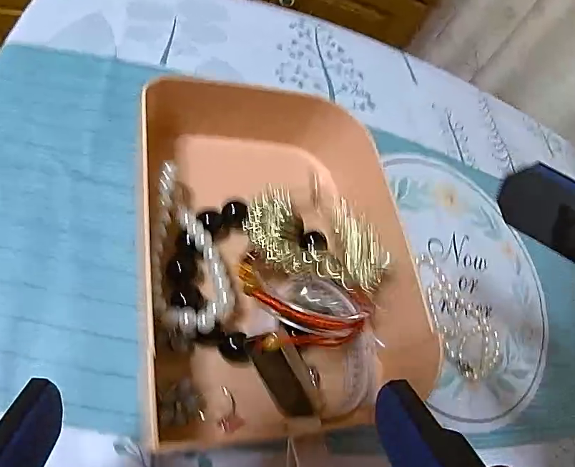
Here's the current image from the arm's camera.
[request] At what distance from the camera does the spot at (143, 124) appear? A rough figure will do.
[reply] 0.19 m.
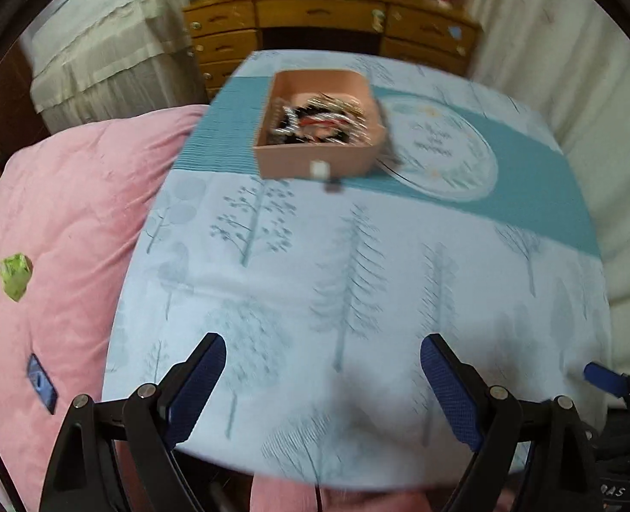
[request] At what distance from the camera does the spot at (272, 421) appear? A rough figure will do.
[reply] 0.18 m.
